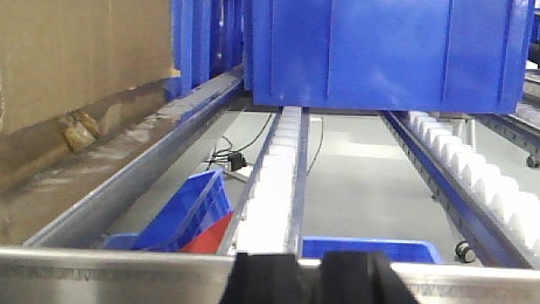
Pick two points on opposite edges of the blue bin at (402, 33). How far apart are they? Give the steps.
Actual size ~ 32.8 cm
Endpoints: (244, 26), (530, 39)
Size in pixels = sqrt((530 - 244)**2 + (39 - 26)**2) = 286 px
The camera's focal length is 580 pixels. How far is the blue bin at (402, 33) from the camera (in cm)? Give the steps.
Depth = focal length * actual size / size in pixels = 580 * 32.8 / 286 = 66.5 cm
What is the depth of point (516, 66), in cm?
66.4
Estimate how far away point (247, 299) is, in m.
0.092
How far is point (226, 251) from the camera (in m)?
0.262
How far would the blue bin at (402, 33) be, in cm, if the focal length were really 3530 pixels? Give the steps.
Depth = focal length * actual size / size in pixels = 3530 * 32.8 / 286 = 404.8 cm
